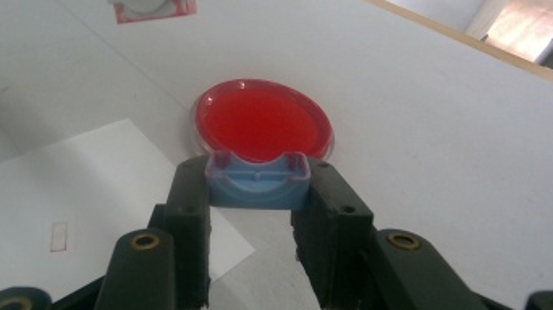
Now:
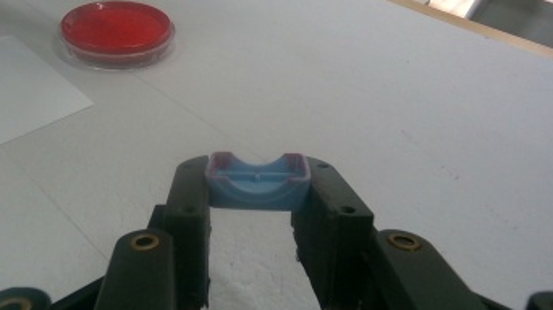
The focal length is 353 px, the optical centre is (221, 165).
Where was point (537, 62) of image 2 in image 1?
out of view
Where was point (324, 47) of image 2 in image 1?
[500, 156]
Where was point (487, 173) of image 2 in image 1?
out of view
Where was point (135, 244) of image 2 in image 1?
on the gripper
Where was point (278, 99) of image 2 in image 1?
[481, 249]
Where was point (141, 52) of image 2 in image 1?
hidden
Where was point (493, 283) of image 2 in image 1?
out of view
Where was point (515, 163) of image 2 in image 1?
out of view
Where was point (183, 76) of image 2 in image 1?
hidden
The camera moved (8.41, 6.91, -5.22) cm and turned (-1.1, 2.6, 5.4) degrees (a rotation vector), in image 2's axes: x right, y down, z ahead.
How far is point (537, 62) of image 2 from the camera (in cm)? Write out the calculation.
Same point in image 1: out of view, so can't triangulate
Estimated depth ≈ 30.3 cm
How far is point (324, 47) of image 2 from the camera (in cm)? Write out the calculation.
Same point in image 1: (500, 156)
Lens distortion: small
Corrected for the turn = (500, 156) rotated by (1.1, -2.6, -5.4) degrees = (473, 125)
Shift in x = 473 − 324 = 149 px
Pixels from centre = 473 − 221 = 252 px
Depth = (focal length × move right − pixels from centre × move ahead) / shift = (353 × 8.41 − 252 × (-5.22)) / 149 = (2968.73 − (-1315.44)) / 149 = 4284.17 / 149 = 28.8 cm
